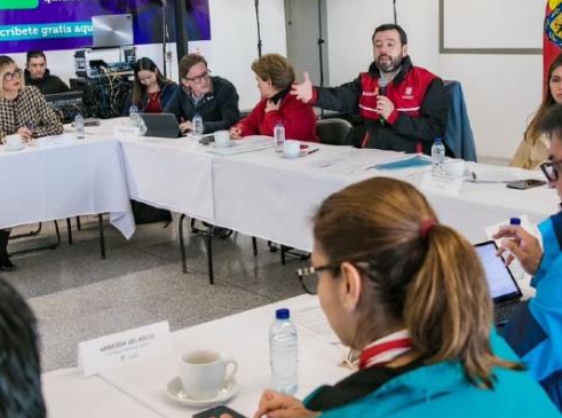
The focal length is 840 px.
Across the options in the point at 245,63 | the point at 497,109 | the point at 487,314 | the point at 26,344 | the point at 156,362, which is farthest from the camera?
the point at 245,63

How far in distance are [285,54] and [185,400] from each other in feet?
24.3

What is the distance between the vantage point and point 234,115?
17.4ft

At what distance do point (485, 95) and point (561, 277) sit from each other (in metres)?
5.88

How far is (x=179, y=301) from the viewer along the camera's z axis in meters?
4.19

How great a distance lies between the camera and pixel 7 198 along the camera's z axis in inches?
176

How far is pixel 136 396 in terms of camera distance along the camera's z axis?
158 centimetres

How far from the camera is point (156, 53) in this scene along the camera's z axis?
7.71 metres

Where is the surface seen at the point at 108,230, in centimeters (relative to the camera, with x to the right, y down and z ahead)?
(-119, 15, 574)

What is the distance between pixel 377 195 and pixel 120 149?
3.86 meters

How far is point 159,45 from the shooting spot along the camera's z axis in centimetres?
772

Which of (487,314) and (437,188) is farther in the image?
(437,188)

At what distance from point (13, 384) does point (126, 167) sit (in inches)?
168

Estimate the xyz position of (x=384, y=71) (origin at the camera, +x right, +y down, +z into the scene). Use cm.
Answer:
(53, -70, 434)

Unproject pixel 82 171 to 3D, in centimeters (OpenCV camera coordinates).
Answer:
(-112, -21, 472)

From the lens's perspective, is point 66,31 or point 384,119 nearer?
point 384,119

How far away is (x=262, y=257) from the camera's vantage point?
4.97 metres

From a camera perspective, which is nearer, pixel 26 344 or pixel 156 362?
pixel 26 344

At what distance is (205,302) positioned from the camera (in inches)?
164

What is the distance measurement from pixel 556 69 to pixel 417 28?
13.6 feet

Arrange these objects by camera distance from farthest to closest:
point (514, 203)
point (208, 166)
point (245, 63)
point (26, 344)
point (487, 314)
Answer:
point (245, 63) > point (208, 166) > point (514, 203) > point (487, 314) > point (26, 344)

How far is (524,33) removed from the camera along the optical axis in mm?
6649

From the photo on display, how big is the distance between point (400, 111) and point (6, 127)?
93.2 inches
